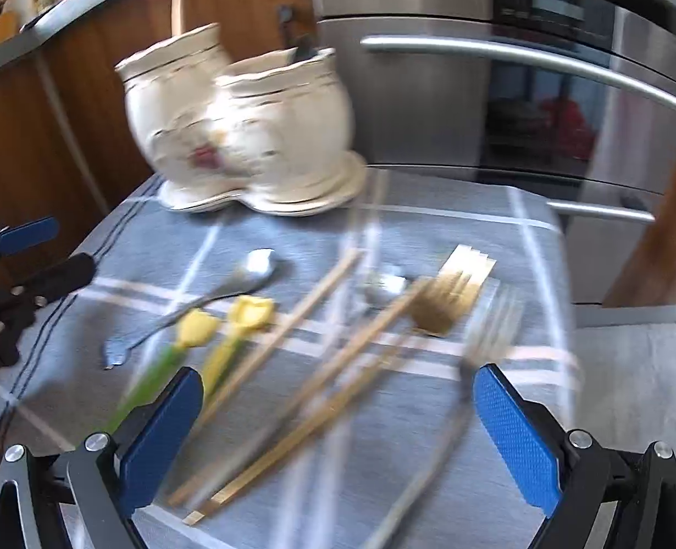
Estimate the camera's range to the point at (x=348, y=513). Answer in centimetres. 12.0 centimetres
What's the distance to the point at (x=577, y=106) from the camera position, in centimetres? 33.4 centimetres
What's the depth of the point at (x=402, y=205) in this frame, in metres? 0.258 metres
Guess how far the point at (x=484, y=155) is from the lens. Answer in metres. 0.425 metres
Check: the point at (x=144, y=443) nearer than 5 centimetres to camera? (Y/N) N
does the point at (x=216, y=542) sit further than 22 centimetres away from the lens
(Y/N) N
